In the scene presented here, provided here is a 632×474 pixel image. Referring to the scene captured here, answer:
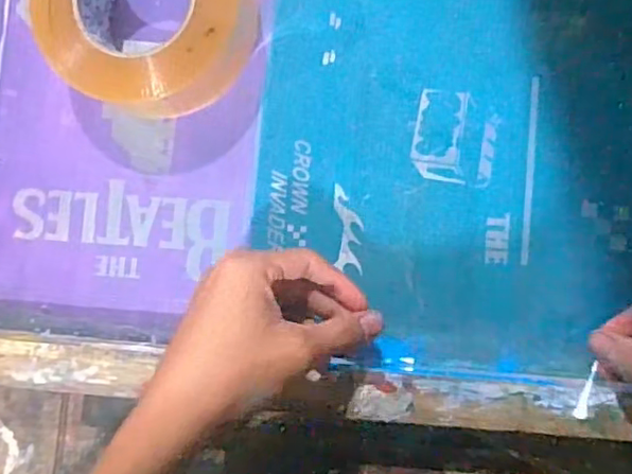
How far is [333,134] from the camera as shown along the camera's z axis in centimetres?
44.0

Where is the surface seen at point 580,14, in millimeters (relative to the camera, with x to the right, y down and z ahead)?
(174, -146, 416)

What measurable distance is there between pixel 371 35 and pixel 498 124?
105 mm

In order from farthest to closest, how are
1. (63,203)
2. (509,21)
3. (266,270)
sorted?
(63,203), (509,21), (266,270)

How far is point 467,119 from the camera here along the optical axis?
0.43 m

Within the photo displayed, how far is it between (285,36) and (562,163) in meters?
0.20

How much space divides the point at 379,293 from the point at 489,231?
0.271ft

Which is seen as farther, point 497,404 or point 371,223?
point 371,223

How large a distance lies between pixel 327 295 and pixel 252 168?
0.11 metres

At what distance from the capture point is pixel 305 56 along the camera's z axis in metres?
0.44

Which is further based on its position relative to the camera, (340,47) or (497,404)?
(340,47)

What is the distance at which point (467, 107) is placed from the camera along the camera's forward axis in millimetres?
428

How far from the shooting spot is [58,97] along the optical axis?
1.539ft

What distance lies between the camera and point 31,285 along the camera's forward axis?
1.537ft

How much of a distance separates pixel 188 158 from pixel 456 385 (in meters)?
0.23

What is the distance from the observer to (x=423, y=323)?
432 mm

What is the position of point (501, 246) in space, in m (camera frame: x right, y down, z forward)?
(0.121, 0.005, 0.425)

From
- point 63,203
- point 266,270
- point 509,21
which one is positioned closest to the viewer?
point 266,270

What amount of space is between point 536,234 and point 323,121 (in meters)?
0.16

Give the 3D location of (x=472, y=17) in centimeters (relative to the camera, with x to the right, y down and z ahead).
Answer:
(10.5, -14.7, 42.7)

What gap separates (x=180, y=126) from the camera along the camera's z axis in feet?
1.49

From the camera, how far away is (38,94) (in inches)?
18.60
